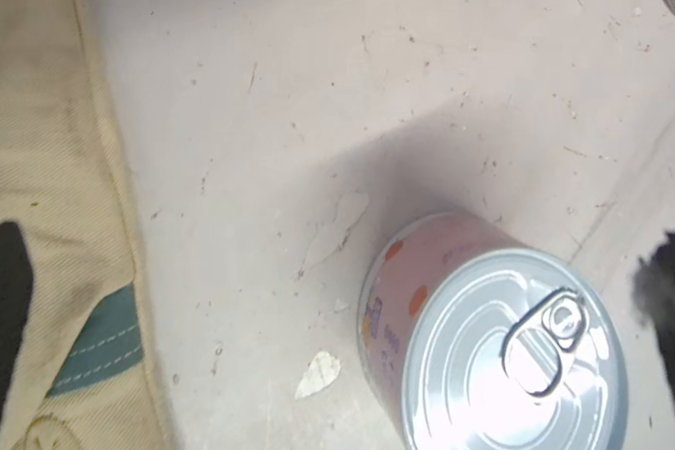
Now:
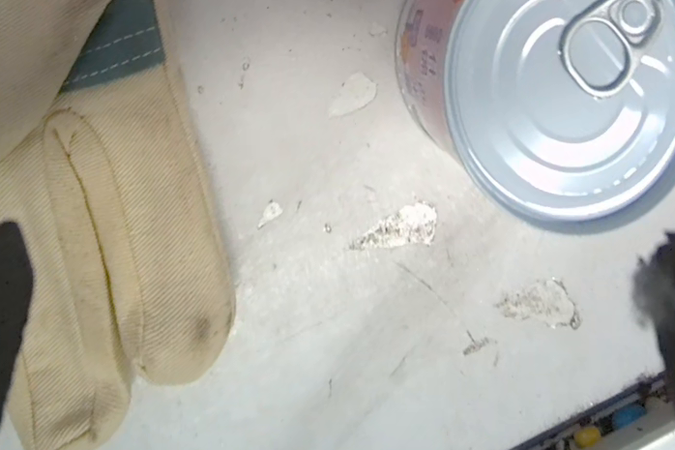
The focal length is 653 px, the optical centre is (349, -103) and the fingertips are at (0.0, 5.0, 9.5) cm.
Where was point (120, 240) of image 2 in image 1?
out of view
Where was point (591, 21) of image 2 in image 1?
[528, 329]
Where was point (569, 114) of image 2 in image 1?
[511, 421]
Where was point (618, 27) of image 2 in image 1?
[551, 334]
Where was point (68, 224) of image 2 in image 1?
out of view
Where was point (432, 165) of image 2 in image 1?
[393, 445]
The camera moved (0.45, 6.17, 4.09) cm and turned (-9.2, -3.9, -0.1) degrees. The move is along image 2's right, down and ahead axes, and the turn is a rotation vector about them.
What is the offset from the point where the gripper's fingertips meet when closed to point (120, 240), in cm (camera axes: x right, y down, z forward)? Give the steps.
In image 1: out of view, so can't triangulate
Estimated depth ≈ 20.2 cm
Right of the camera ≈ -7.1 cm
Down from the camera ≈ 10.0 cm
Offset = (right, down, depth) - fingertips = (-7.1, 10.0, 20.2) - (0.0, 5.0, 9.5) = (-7.1, 5.0, 10.7) cm
Between the fingers? no
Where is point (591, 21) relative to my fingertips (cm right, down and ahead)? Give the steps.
In image 1: (528, 329)
Lens distortion: small, but non-square pixels can throw off triangulation
Estimated depth ≈ 17.8 cm
Right of the camera ≈ 6.6 cm
Down from the camera ≈ 3.2 cm
Offset = (right, down, depth) - fingertips = (6.6, 3.2, 17.8) - (0.0, 5.0, 9.5) = (6.6, -1.8, 8.3) cm
Between the fingers? no
